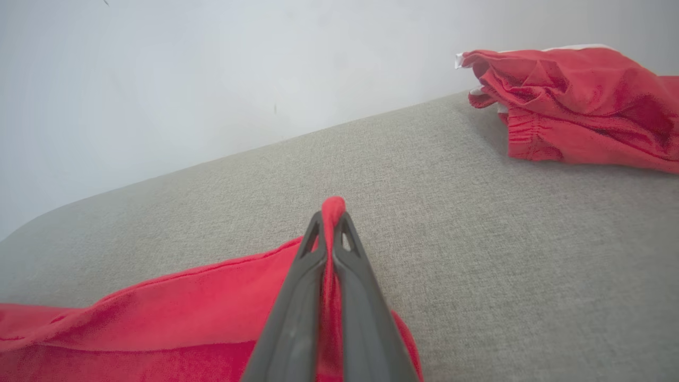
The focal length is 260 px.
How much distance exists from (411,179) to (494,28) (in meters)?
0.391

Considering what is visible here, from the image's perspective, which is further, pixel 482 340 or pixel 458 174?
pixel 458 174

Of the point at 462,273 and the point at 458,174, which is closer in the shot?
the point at 462,273

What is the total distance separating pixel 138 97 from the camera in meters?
0.495

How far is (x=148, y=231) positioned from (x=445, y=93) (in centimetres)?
51.4

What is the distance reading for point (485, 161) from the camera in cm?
21.0

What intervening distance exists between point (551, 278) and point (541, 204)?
0.055 meters

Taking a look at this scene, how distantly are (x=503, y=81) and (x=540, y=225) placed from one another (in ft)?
0.360

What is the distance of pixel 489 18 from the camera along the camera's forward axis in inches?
16.10

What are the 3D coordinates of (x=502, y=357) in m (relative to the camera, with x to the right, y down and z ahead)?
(0.074, 0.067, 0.116)

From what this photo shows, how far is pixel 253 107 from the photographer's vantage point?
0.510m

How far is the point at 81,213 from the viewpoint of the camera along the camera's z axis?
13.98 inches

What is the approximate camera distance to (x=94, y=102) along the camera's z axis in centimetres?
50.1

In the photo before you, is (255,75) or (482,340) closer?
(482,340)

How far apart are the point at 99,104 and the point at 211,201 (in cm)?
46.0

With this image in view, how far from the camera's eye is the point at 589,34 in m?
0.414

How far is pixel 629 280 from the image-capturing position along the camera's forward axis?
12.2 cm

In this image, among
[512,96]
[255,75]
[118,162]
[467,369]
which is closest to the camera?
[467,369]

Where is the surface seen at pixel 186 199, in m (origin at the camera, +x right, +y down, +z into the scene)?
(-0.178, -0.013, 0.299)

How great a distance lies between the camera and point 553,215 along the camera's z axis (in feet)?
0.518

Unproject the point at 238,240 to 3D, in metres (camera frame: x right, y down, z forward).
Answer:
(-0.084, 0.025, 0.216)

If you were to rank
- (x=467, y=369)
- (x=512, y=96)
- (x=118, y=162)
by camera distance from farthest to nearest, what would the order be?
(x=118, y=162) → (x=512, y=96) → (x=467, y=369)

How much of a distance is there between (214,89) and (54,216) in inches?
13.01
